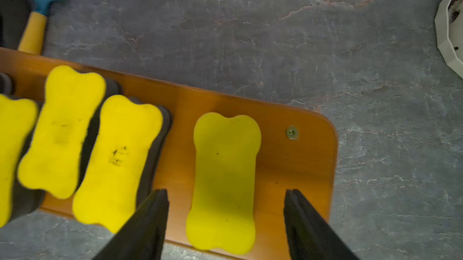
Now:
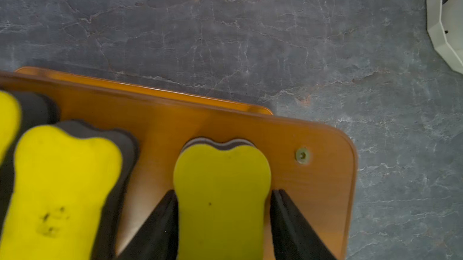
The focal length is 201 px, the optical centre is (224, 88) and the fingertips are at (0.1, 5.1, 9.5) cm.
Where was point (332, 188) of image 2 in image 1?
[316, 161]
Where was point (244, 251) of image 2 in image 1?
[240, 191]
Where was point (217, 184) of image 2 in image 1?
[222, 139]
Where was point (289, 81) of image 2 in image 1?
[300, 92]
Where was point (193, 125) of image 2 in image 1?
[208, 105]
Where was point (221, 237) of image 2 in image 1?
[225, 176]
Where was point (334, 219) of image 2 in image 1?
[319, 187]
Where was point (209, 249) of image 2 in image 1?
[216, 183]
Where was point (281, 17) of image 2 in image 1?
[292, 36]
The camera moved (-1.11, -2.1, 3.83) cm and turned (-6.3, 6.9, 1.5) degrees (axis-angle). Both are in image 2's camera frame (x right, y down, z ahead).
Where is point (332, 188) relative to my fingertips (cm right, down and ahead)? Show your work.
In image 1: (316, 161)
Lens distortion: small
Without the rotation = (316, 161) rotated by (6.3, -6.9, -1.5) degrees = (287, 132)
Disparity in y = 132 - 188 = -56 px
Pixels from centre = 132 - 88 = 44 px
Depth = (focal length * move down - pixels from centre * move ahead) / disparity = (201 * (-2.1) - 44 * 3.83) / (-56) = (-422.1 - 168.52) / (-56) = -590.62 / (-56) = 10.5 cm
Right of the camera ~ 5.6 cm
Down from the camera ~ 4.9 cm
Offset = (right, down, depth) - fingertips = (5.6, 4.9, 10.5) - (0.1, 5.1, 9.5) = (5.5, -0.2, 1.0) cm
Is that point where the fingertips would close? no
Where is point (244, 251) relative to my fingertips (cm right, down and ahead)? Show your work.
In image 1: (240, 191)
Lens distortion: small
Without the rotation = (240, 191) rotated by (6.3, -6.9, -1.5) degrees = (218, 164)
Disparity in y = 164 - 251 = -87 px
Pixels from centre = 164 - 88 = 76 px
Depth = (focal length * move down - pixels from centre * move ahead) / disparity = (201 * (-2.1) - 76 * 3.83) / (-87) = (-422.1 - 291.08) / (-87) = -713.18 / (-87) = 8.2 cm
Right of the camera ~ 0.8 cm
Down from the camera ~ 6.2 cm
Offset = (right, down, depth) - fingertips = (0.8, 6.2, 8.2) - (0.1, 5.1, 9.5) = (0.7, 1.1, -1.3) cm
Is that point where the fingertips would close? yes
